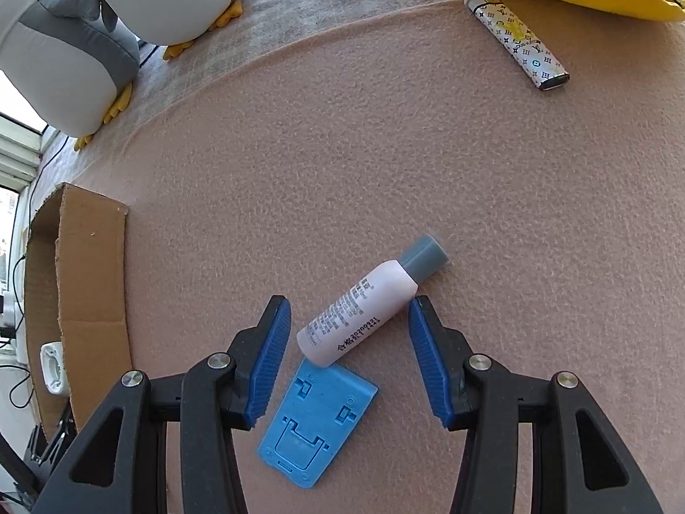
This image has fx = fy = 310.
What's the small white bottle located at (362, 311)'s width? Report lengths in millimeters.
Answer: 19 millimeters
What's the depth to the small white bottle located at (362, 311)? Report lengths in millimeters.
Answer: 116 millimeters
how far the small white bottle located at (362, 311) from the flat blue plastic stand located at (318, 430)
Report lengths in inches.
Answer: 2.6 inches
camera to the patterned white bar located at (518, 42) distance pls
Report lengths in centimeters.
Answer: 12.6 centimeters
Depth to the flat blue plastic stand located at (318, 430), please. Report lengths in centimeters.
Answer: 12.1 centimeters
